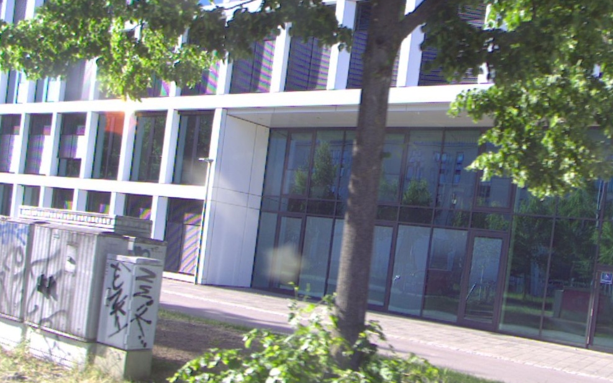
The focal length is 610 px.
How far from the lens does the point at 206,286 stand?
23444 mm

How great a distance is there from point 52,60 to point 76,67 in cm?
66

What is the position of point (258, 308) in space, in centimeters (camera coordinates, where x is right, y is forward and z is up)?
(-141, 1814, -337)

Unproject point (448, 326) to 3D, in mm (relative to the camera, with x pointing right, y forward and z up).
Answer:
(4460, 18710, -4075)

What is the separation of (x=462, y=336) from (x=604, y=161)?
11.4m

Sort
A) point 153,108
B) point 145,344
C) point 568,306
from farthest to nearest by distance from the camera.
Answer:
point 568,306, point 153,108, point 145,344

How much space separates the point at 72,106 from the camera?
1174 inches

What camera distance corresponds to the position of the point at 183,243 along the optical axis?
2475 centimetres

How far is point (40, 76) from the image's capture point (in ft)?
19.4

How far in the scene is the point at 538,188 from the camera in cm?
601

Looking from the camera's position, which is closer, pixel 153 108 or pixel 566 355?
pixel 566 355

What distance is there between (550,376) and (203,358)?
7240 mm

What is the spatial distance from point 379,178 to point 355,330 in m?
1.25

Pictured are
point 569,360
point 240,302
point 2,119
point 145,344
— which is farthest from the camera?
point 2,119

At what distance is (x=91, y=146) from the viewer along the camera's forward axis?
95.1ft

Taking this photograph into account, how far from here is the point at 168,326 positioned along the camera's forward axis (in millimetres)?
11752

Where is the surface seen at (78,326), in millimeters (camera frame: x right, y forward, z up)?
(-2319, 6340, -1337)

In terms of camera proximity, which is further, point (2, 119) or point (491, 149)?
point (2, 119)

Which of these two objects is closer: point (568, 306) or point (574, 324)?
point (574, 324)

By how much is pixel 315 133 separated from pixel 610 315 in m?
18.0

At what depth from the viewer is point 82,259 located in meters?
6.45

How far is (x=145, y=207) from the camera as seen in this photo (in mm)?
26375

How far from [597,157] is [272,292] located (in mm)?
19139
